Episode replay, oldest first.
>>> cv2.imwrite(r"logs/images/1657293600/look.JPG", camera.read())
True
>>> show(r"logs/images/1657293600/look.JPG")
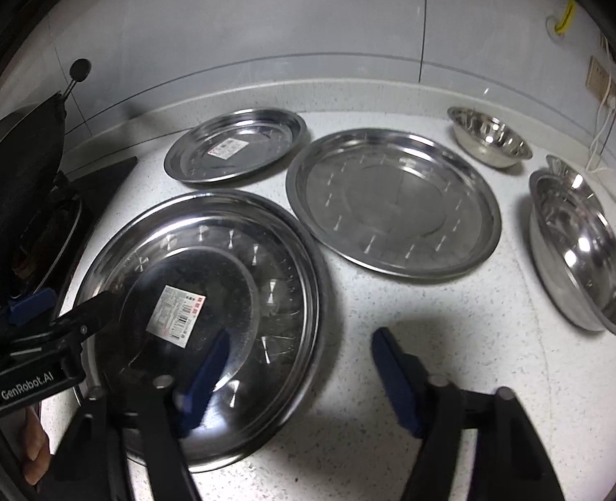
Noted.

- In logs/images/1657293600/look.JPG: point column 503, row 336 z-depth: 0.12 metres.
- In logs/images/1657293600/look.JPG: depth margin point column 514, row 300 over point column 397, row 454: 0.04 metres.
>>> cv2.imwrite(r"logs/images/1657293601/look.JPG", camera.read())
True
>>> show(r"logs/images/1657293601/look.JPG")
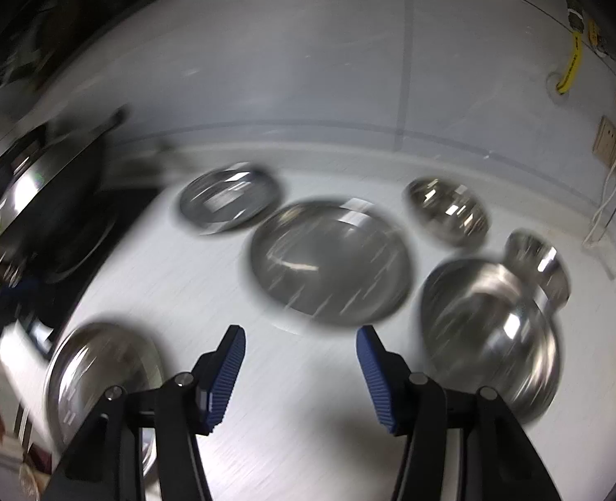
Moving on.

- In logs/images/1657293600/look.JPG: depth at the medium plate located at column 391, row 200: 0.19 metres.
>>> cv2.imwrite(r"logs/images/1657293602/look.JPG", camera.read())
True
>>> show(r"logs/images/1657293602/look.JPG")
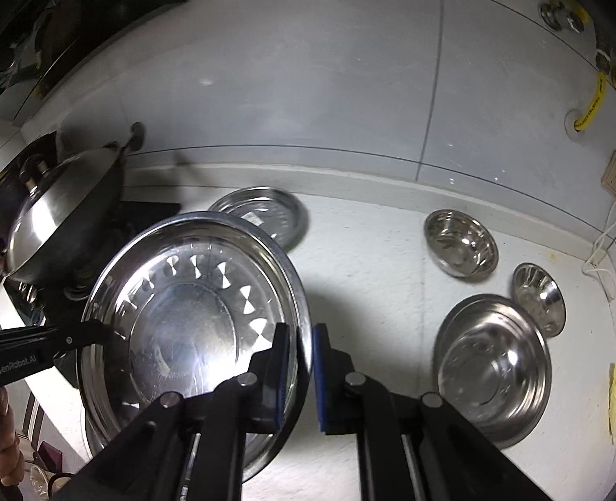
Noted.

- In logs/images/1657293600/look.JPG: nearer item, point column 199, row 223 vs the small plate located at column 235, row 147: Point column 199, row 223.
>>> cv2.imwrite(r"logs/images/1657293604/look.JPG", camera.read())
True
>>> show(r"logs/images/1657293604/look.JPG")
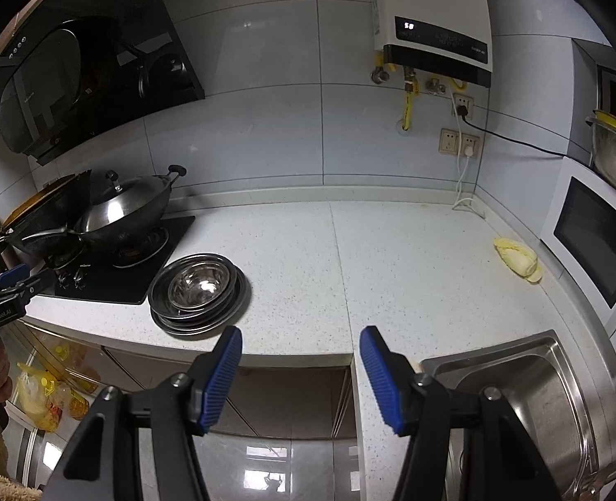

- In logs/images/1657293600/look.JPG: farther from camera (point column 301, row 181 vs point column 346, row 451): Point column 301, row 181.
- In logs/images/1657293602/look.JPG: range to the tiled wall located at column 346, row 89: 0.30 metres.
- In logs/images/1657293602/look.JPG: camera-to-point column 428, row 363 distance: 0.25 metres.
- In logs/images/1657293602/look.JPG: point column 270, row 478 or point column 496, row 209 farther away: Point column 496, row 209.
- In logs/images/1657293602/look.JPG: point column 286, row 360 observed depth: 0.09 metres.
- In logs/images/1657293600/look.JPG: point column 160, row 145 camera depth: 0.28 metres.
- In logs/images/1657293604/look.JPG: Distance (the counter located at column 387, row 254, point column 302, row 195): 0.37 metres.
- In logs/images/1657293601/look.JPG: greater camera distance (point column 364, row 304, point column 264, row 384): Point column 364, row 304.
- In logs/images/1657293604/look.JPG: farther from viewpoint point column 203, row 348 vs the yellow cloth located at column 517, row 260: The yellow cloth located at column 517, row 260.
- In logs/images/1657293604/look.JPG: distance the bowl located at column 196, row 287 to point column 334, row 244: 0.34 metres.
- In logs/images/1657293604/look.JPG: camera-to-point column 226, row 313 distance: 0.42 metres.
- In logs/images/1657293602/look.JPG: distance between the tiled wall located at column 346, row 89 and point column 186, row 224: 0.28 metres.
